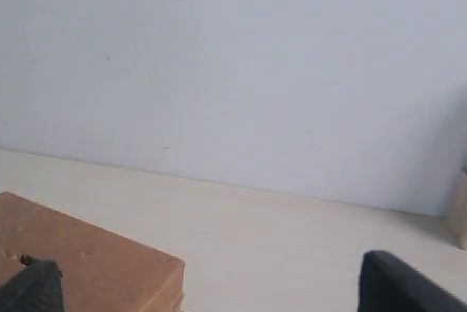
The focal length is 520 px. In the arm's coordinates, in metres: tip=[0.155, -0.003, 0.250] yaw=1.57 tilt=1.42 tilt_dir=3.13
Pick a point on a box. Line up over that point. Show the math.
Box: at (89, 286)
Spot straight below the gripper: below the image
Offset right in the image ≈ -0.059 m
Offset up in the image ≈ 0.197 m
Image right, in the arm's axes = (cos(yaw), sin(yaw)) = (cos(1.57), sin(1.57)) = (0.001, 1.000)
Image up, in the arm's axes = (-sin(yaw), cos(yaw)) = (-1.000, 0.001)
Move = offset right × image right + offset up × image up = -0.059 × (0.001, 1.000) + 0.197 × (-1.000, 0.001) = (-0.197, -0.059) m
New position = tip + move = (0.155, -0.003) + (-0.197, -0.059) = (-0.042, -0.062) m
Distance to move = √((-0.197)² + (-0.059)²) = 0.206 m
Already lined up (within 0.02 m)? 0.206 ≥ 0.02, so no
